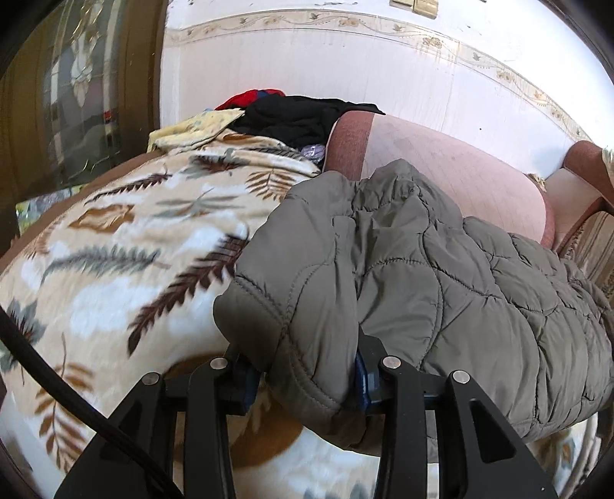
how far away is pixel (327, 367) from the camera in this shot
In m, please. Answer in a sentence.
The camera sees pixel (327, 367) at a depth of 0.08 m.
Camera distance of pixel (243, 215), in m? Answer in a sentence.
From the viewpoint of this photo, pixel (243, 215) is 0.36 m away.
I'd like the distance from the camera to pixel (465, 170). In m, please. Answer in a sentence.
Along the camera's viewing axis, pixel (465, 170) is 0.48 m out.
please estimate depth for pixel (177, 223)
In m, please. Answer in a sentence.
In camera coordinates, pixel (177, 223) has a depth of 0.31 m.
